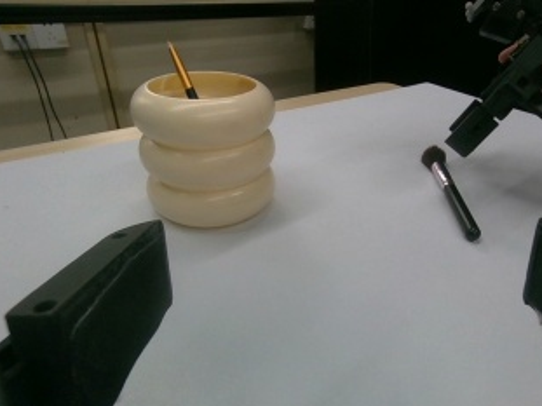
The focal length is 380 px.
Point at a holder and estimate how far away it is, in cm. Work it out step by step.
Pixel: (199, 148)
Edge pixels: (140, 149), (274, 149)
Span in pixels = 274 − 140 = 134 px
Real span ≈ 9.7 cm
Depth = focal length × real span / span in pixels = 380 × 9.7 / 134 = 27.5 cm
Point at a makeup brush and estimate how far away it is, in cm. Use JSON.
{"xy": [453, 190], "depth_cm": 34.4}
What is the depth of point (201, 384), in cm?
18.6
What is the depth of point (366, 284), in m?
0.251
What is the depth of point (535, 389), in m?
0.192
